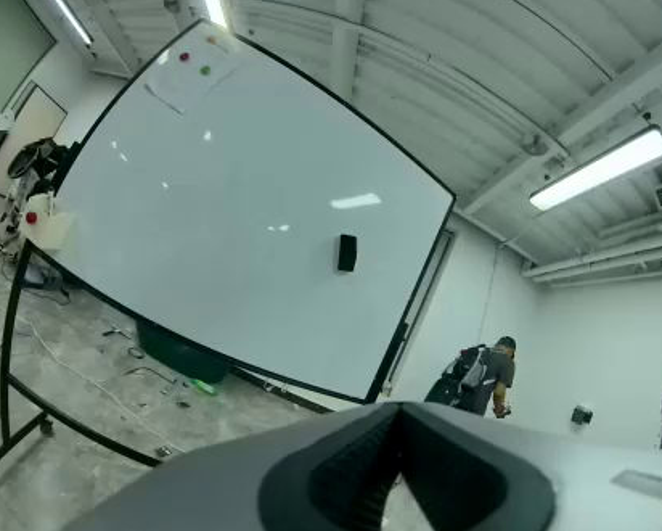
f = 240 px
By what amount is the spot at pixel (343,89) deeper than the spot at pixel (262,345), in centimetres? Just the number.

120

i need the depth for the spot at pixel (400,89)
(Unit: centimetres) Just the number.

170

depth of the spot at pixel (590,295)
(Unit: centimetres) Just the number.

154

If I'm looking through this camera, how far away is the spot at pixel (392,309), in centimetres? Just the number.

74

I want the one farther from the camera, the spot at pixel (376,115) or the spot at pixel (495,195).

spot at pixel (376,115)

